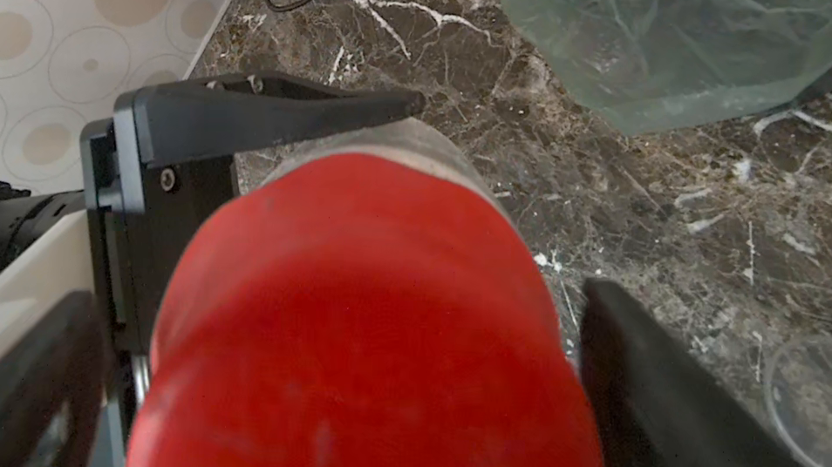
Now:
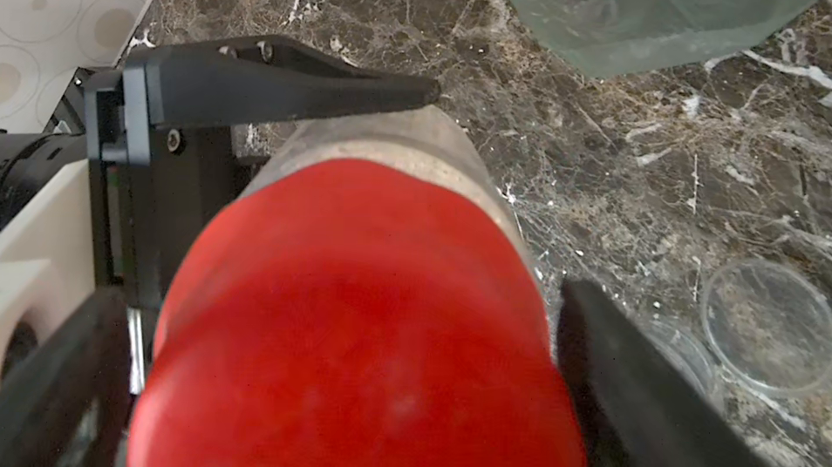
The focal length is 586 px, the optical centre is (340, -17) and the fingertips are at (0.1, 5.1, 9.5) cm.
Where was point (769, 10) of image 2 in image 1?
[798, 65]
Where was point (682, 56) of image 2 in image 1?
[716, 112]
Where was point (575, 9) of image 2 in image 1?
[606, 66]
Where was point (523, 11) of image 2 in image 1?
[559, 70]
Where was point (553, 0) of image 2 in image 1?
[585, 58]
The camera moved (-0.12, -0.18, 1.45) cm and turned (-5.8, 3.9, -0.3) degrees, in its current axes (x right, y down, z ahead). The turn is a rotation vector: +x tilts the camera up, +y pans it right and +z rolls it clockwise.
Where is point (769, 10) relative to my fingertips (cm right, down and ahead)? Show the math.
Match in image 1: (798, 65)
Lens distortion: small
With the camera's turn undone = (798, 65) rotated by (5.8, -3.9, 0.3) degrees = (733, 5)
Shift in x = 733 - 769 = -36 px
Pixels from centre = 733 - 340 = 393 px
Depth = (focal length * move right - pixels from centre * move ahead) / shift = (586 * (-0.12) - 393 * 1.45) / (-36) = (-70.32 - 569.85) / (-36) = -640.17 / (-36) = 17.8 cm
Right of the camera = (x - centre x) * depth / focal length = (769 - 340) * 17.8 / 586 = 13.0 cm
Down from the camera = (y - centre y) * depth / focal length = (10 - (-17)) * 17.8 / 586 = 0.8 cm
Offset = (right, down, depth) - fingertips = (13.0, 0.8, 17.8) - (0.1, 5.1, 9.5) = (12.9, -4.3, 8.3) cm
Between the fingers? no
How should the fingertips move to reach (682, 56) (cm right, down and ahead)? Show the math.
Match in image 1: (716, 112)
Lens distortion: small
With the camera's turn undone = (716, 112) rotated by (5.8, -3.9, 0.3) degrees = (656, 49)
Shift in x = 656 - 682 = -26 px
Pixels from centre = 656 - 340 = 316 px
Depth = (focal length * move right - pixels from centre * move ahead) / shift = (586 * (-0.12) - 316 * 1.45) / (-26) = (-70.32 - 458.2) / (-26) = -528.52 / (-26) = 20.3 cm
Right of the camera: about 11.8 cm
Down from the camera: about 2.3 cm
Offset = (right, down, depth) - fingertips = (11.8, 2.3, 20.3) - (0.1, 5.1, 9.5) = (11.7, -2.8, 10.8) cm
Between the fingers? no
